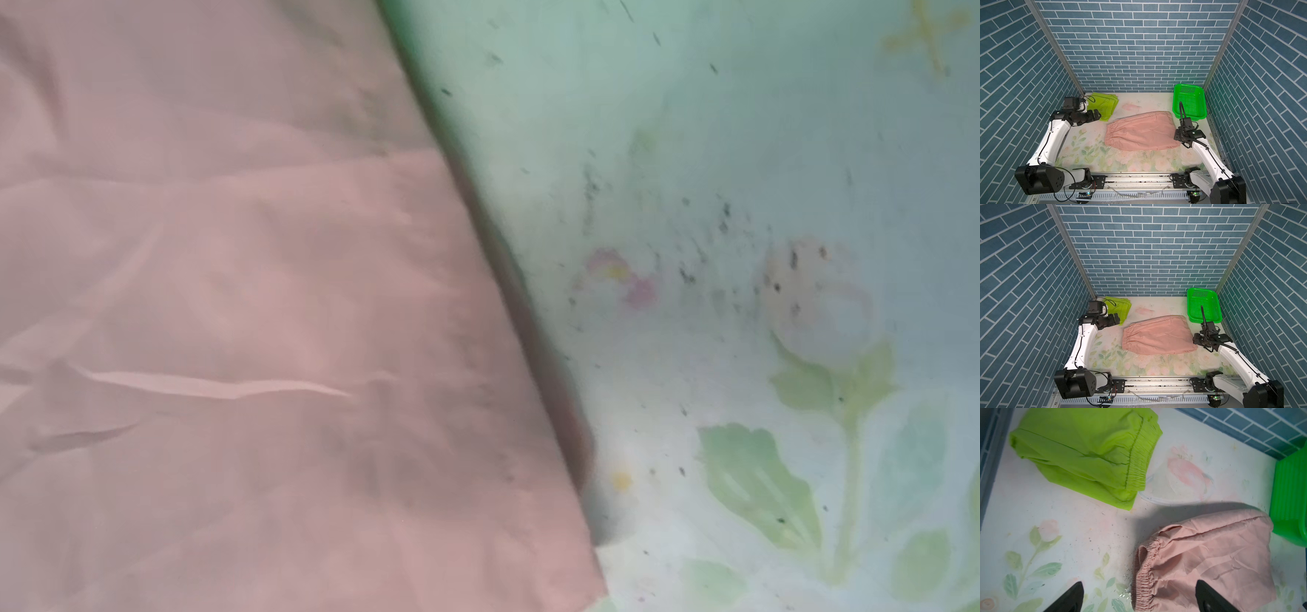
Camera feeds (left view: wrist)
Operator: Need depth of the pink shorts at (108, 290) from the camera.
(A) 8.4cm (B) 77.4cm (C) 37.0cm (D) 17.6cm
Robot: D
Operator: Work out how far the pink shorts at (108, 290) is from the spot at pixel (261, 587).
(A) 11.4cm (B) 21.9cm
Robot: A
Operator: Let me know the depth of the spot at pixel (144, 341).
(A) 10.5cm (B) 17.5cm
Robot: B
